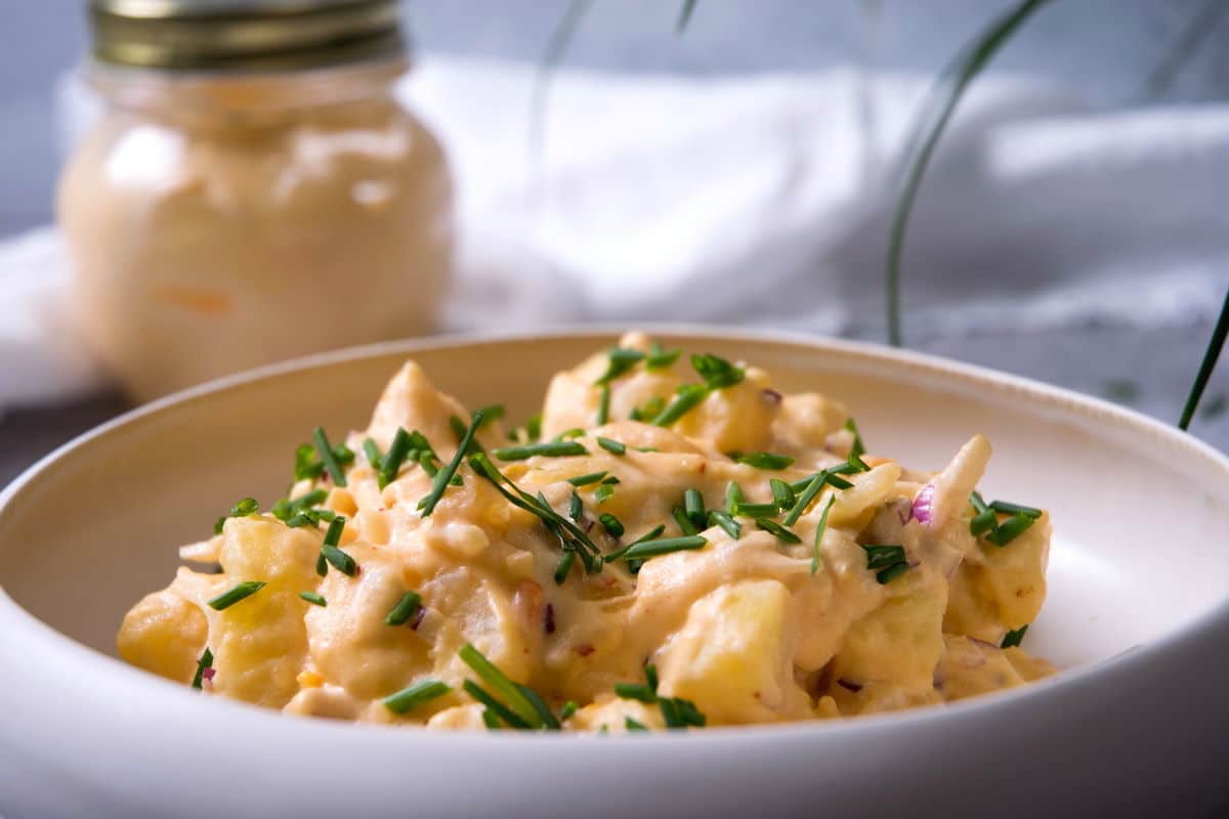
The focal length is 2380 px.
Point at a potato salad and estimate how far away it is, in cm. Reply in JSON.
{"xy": [603, 561], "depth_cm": 33.9}
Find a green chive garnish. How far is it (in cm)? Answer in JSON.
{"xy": [450, 468], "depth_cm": 33.8}
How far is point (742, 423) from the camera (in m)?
0.385
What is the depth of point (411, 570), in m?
0.333
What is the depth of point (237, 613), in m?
0.336
